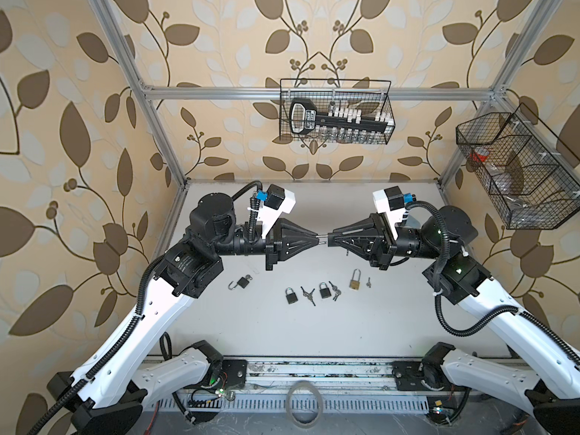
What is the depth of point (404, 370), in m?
0.754
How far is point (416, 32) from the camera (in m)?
0.815
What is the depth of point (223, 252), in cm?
49.0
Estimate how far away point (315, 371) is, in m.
0.761
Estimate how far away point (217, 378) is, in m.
0.691
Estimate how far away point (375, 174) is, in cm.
124.3
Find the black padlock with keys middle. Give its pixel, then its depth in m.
(324, 292), 0.907 m
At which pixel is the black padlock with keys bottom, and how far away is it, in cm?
(292, 298), 89.3 cm
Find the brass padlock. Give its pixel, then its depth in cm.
(353, 284), 91.9 cm
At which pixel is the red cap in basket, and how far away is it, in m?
(479, 154), 0.892 m
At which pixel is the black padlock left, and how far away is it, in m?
(242, 282), 0.934 m
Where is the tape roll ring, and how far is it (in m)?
(311, 385), 0.745 m
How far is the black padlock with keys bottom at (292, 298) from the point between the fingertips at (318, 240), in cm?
43.6
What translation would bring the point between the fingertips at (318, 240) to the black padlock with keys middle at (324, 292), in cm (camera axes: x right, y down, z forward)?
5.1, 21.5, 38.0
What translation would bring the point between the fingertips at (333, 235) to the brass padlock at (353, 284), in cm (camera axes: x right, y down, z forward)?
12.3, 20.3, 39.6
